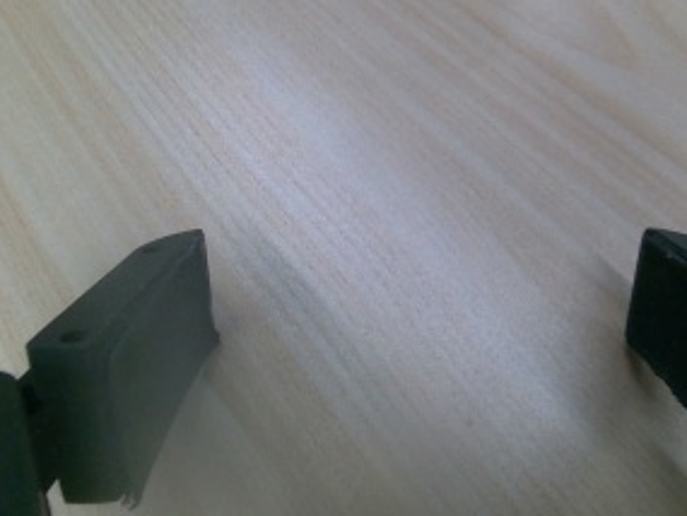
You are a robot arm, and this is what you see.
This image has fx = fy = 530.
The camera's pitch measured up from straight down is 19°.
